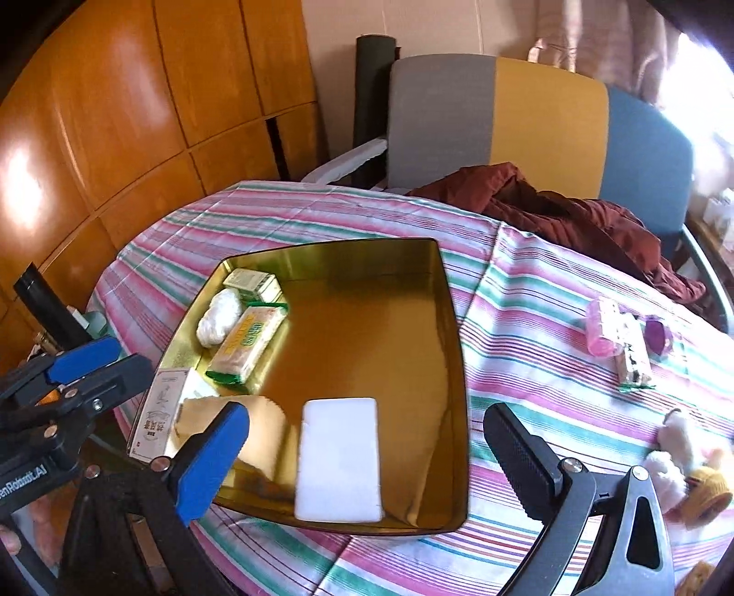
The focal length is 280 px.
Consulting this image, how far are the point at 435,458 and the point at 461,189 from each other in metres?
0.499

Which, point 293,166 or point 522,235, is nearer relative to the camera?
point 522,235

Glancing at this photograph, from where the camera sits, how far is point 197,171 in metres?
0.758

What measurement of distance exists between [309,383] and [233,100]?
1.108 metres

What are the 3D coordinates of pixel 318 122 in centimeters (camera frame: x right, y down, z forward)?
(-24.1, -100.1, 115.3)

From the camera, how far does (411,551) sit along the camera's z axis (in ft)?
0.488

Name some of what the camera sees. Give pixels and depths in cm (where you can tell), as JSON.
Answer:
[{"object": "patterned packet", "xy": [633, 355]}, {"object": "plush toy", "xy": [684, 463]}, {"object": "dark red garment", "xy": [551, 206], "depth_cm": 43.4}, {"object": "gold metal tray", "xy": [382, 328], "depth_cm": 29.0}, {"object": "white block", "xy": [340, 459], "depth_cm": 17.9}, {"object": "pink roll", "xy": [603, 328], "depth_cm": 21.4}]

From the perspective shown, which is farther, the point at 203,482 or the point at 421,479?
the point at 421,479

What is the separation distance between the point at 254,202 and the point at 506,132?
0.761 meters

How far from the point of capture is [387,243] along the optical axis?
1.001 feet

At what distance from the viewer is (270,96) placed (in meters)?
0.862

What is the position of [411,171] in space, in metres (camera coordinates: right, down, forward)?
(0.163, -0.539, 0.905)

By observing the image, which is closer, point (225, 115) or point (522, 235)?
point (522, 235)

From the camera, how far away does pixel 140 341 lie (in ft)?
1.073

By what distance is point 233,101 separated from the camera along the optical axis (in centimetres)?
73.3

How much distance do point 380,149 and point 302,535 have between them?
105.3 centimetres

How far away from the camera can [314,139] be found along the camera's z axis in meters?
1.180

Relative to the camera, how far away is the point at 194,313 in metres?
0.280
